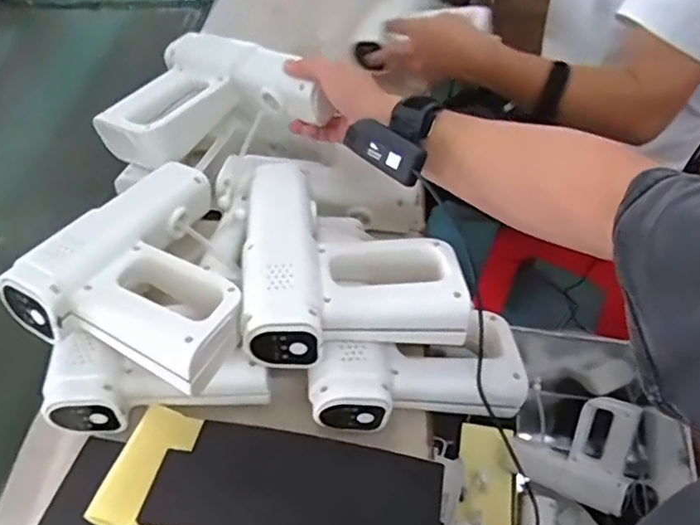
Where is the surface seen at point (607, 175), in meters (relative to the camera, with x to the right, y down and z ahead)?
(0.187, -0.063, 0.439)

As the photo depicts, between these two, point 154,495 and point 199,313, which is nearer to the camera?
point 154,495

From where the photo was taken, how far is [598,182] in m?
0.45

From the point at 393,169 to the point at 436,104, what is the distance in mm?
73

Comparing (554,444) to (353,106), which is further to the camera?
(554,444)

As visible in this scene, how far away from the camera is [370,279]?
0.54 meters

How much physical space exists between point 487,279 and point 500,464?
0.35 metres

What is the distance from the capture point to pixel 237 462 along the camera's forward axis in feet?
1.57

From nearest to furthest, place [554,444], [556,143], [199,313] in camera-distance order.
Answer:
[556,143], [199,313], [554,444]

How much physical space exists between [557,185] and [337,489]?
0.29 metres

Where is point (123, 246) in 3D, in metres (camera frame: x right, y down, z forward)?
(-0.195, -0.014, 0.527)

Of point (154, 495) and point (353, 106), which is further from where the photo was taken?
point (353, 106)

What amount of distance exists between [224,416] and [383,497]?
0.15 m

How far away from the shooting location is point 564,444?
4.240 feet

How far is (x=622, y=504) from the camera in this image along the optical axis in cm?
99.3

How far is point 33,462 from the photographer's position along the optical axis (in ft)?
1.65

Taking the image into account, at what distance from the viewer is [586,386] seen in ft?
3.58

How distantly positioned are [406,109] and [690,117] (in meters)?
0.53

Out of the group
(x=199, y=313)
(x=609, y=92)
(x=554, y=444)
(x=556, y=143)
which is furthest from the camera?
(x=554, y=444)

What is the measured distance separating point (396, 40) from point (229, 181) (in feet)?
1.04

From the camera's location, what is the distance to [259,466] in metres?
0.47

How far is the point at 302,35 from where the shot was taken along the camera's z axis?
1.03 m

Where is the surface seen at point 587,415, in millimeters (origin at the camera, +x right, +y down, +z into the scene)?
(408, 261, 1039)
